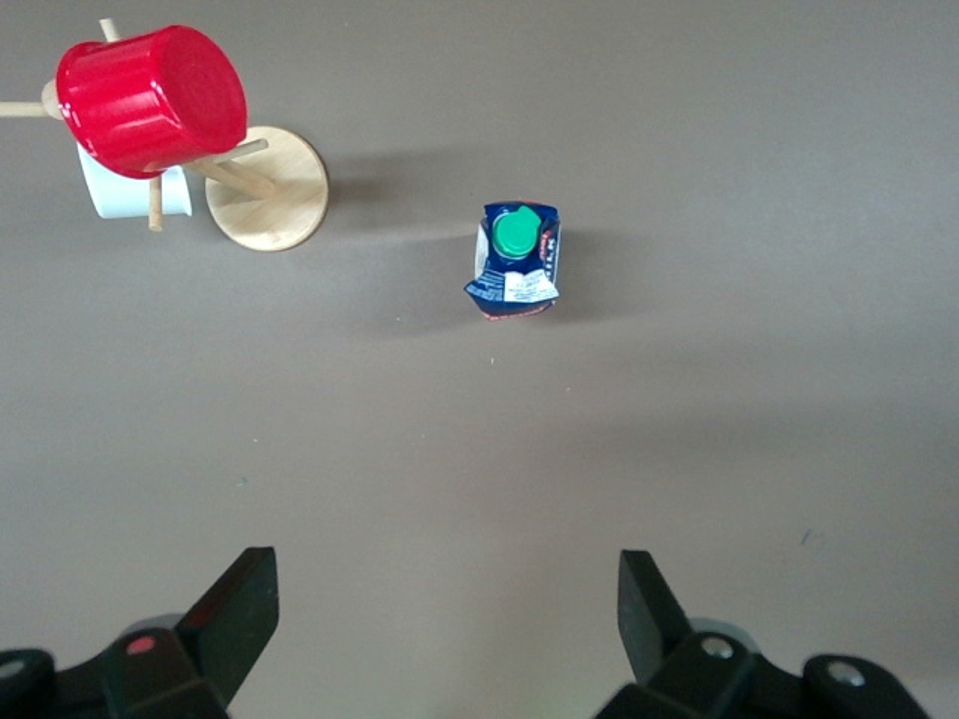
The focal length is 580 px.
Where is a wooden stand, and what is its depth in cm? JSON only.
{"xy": [271, 223], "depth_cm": 59.5}
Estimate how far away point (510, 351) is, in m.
0.615
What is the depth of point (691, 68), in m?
0.573
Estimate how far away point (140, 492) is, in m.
0.647
